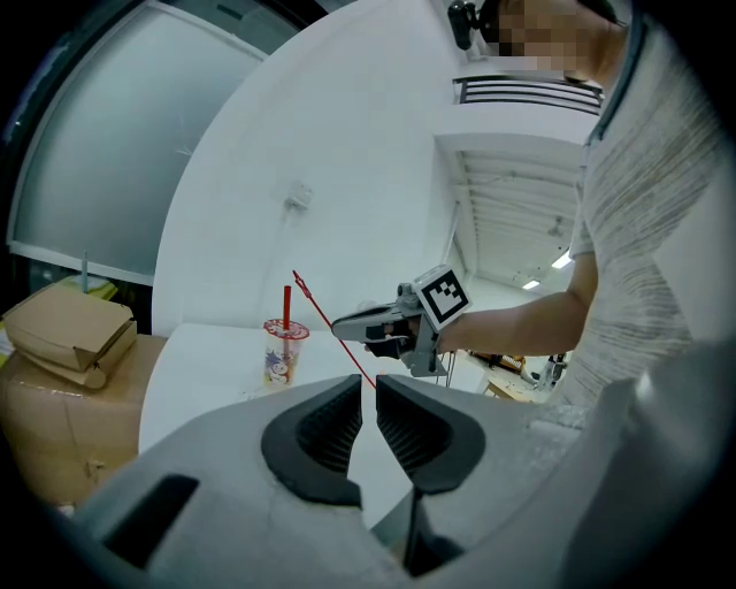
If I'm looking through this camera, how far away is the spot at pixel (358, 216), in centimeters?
82.7 cm.
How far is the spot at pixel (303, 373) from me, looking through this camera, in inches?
16.2 in.
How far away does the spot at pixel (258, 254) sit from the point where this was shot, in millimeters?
524 mm.
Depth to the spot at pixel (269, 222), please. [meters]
0.521 m.
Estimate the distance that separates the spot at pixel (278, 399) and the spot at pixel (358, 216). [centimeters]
86.8 cm.
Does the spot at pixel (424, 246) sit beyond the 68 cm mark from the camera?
Yep.
